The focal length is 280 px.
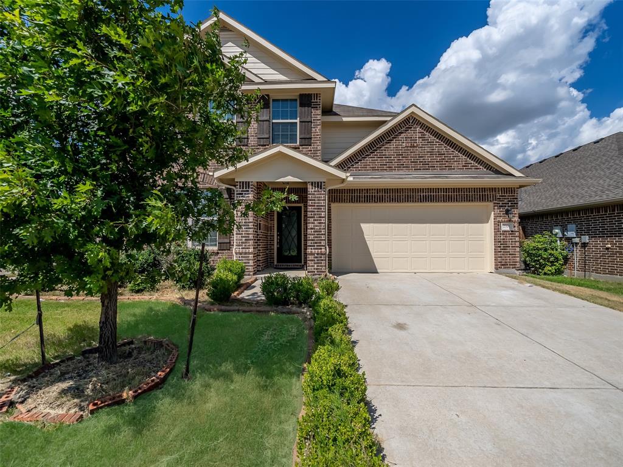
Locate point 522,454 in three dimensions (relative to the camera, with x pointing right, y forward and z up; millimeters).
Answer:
(1720, 2240, -1799)

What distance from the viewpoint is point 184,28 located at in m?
2.78

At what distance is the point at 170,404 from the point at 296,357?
5.04ft

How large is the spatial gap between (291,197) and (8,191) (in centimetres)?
310

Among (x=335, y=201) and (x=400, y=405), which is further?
(x=335, y=201)

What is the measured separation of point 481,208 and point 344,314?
8.27 metres

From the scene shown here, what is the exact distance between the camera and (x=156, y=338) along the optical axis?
4.24 m

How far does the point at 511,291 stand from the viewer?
733cm

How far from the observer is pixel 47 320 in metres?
4.84

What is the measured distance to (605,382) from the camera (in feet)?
10.7

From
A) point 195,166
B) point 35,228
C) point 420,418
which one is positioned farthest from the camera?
point 195,166

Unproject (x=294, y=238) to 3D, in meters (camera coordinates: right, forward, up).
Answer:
(-0.69, 10.96, -0.18)

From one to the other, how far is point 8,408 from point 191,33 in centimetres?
424

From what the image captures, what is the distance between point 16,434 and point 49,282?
1.31m

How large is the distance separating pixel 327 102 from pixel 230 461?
39.0 feet

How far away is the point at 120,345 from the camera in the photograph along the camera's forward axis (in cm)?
400

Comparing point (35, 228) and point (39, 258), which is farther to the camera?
point (39, 258)

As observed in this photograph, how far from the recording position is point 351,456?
184cm

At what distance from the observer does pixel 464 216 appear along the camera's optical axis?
10.0 metres

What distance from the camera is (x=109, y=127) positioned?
2832 millimetres

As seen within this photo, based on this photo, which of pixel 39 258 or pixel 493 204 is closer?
pixel 39 258

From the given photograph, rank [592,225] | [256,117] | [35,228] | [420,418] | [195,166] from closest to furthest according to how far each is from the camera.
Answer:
[35,228] → [420,418] → [195,166] → [256,117] → [592,225]

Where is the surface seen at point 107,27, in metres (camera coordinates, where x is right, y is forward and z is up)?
(-1.97, 2.67, 2.00)
